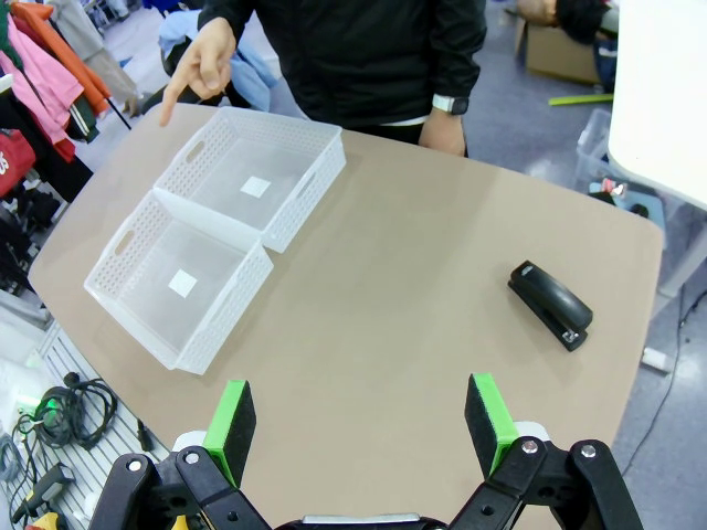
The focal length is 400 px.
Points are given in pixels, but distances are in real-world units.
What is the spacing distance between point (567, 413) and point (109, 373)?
679mm

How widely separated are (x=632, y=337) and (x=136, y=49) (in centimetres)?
456.8

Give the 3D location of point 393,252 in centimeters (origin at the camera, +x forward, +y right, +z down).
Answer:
(55.2, 5.5, -2.8)

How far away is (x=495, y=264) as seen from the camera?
19.89 inches

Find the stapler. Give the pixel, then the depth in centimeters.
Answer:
(549, 304), 41.5 centimeters

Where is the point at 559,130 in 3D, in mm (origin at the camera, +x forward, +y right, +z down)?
(1735, 1024, -707)

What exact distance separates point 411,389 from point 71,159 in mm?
1926

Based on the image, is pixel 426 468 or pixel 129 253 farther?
pixel 129 253

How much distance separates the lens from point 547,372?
42.4 centimetres

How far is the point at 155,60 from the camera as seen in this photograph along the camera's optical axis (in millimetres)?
2934

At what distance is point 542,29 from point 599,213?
5.830 ft

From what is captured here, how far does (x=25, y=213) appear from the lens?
2.399 meters

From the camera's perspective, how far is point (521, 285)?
451mm

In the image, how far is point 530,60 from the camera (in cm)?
188.8

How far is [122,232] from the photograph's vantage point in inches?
24.31

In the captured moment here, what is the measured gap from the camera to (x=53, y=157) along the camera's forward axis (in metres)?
1.471

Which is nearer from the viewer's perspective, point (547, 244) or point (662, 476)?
point (547, 244)

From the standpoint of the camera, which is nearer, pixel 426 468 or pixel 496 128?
pixel 426 468
